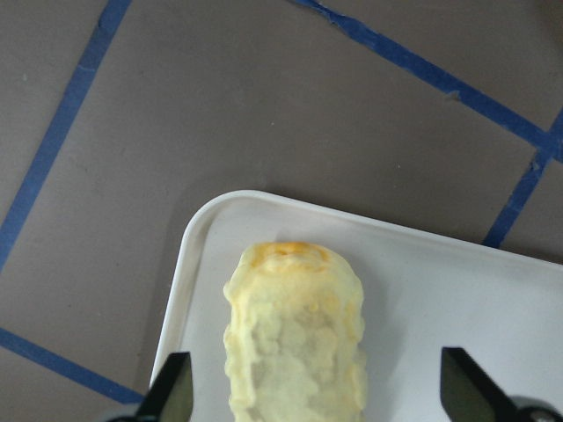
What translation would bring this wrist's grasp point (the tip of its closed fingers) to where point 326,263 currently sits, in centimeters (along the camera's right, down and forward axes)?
(0.9, -3.3, 3.2)

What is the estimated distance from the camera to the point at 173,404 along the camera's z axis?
121 millimetres

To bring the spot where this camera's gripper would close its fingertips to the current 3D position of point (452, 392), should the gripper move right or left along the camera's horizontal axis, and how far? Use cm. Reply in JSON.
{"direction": "right", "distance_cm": 4.4}

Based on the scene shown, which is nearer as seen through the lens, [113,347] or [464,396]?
[464,396]

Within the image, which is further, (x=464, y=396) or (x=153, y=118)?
(x=153, y=118)

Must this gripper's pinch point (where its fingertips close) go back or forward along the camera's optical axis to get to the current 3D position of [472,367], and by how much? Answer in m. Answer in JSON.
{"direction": "back", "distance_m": 0.033}

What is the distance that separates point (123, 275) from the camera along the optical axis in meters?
0.22

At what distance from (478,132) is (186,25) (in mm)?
163

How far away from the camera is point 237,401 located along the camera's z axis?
0.19 m

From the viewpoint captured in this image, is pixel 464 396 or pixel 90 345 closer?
pixel 464 396

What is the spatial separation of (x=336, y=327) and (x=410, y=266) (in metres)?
0.06

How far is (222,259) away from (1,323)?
0.419ft

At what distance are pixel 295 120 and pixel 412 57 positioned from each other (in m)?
0.07

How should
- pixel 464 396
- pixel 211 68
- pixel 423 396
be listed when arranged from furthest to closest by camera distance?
pixel 423 396
pixel 211 68
pixel 464 396

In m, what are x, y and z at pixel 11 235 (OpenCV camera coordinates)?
(-0.145, 0.013, 0.218)

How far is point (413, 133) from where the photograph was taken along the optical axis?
218 mm

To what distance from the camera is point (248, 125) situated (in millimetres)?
215

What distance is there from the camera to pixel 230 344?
19.1cm

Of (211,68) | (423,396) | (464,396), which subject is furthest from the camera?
(423,396)

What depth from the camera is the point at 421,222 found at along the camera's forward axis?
0.734 ft

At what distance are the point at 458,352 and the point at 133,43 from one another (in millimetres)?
203

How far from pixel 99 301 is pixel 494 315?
0.22 m

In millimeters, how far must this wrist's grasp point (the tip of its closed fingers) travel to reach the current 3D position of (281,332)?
28

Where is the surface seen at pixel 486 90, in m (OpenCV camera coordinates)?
(0.107, -0.064, 0.216)

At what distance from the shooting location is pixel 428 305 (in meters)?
0.23

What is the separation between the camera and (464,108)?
21.7 centimetres

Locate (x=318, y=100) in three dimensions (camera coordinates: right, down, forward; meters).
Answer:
(0.018, -0.058, 0.214)
